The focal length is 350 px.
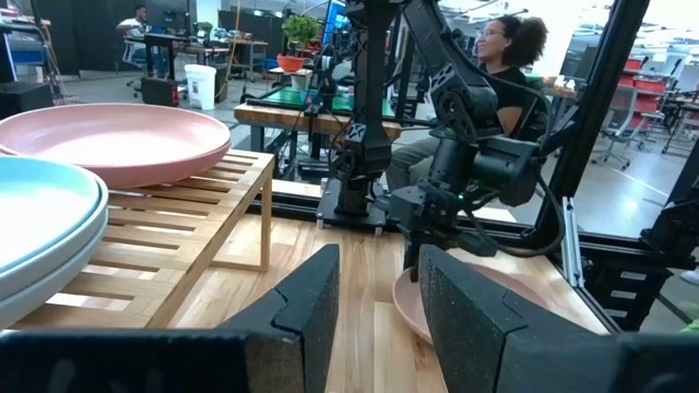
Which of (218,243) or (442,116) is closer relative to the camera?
(218,243)

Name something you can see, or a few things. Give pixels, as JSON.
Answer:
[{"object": "person", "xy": [508, 49]}]

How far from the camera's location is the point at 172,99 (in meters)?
4.243

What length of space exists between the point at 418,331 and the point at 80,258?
0.341 metres

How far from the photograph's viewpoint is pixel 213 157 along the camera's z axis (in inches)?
12.88

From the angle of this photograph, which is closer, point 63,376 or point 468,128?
point 63,376

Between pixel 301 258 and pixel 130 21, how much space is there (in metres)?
5.112

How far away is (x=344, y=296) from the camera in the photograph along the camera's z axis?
47.3cm

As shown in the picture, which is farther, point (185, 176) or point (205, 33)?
point (205, 33)

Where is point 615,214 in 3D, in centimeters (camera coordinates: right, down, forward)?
(220.9, 12.9, 293.4)

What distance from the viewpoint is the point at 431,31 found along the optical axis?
17.72 inches

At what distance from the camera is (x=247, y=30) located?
4.371 metres

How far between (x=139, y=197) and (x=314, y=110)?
1.402 m

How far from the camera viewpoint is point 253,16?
170.11 inches

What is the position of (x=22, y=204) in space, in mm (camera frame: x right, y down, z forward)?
(-211, 4, 224)

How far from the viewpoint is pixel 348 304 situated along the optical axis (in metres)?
0.460

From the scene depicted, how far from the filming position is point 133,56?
4.453 meters

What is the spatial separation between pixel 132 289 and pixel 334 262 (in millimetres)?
163
